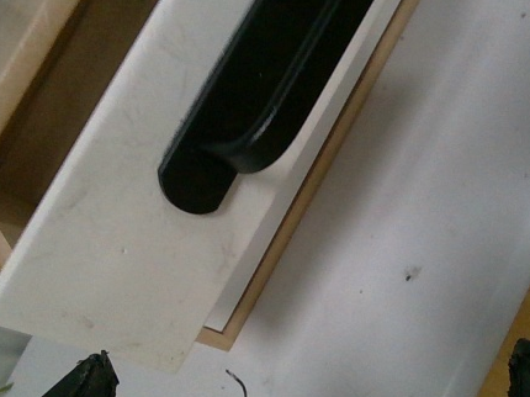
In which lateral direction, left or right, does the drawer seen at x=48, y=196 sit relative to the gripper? left
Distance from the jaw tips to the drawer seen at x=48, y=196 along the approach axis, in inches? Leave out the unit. 2.5
